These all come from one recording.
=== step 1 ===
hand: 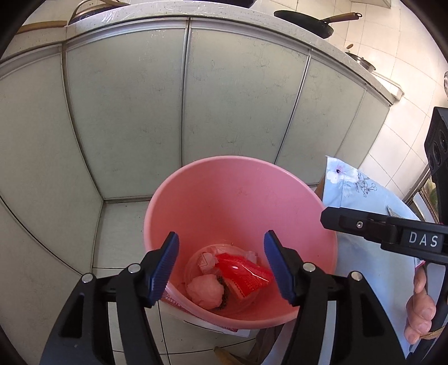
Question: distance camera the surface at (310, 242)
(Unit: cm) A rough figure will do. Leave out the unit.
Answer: 21

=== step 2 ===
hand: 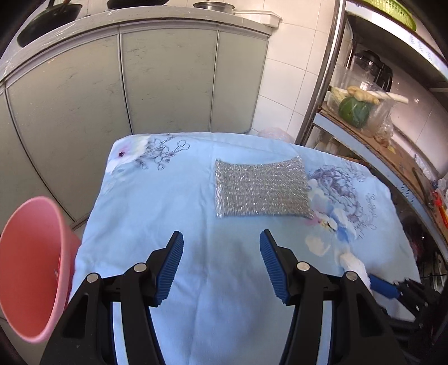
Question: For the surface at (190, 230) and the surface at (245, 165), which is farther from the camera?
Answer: surface at (245, 165)

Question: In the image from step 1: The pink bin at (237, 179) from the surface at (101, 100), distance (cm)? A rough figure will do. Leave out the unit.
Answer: 47

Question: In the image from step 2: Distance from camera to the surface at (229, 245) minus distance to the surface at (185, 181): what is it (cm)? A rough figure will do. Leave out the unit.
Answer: -5

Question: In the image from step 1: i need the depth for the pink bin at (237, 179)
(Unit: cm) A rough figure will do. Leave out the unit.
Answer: 28

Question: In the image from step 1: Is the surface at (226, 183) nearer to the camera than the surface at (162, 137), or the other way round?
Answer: surface at (226, 183)

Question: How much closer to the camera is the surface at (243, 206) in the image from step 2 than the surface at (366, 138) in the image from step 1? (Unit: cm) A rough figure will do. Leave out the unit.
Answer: 55

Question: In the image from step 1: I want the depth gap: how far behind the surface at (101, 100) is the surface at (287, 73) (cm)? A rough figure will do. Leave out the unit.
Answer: 8

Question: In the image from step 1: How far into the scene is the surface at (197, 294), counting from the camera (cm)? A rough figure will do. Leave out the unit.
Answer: 25

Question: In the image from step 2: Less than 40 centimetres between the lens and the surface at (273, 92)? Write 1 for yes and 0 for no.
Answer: 0

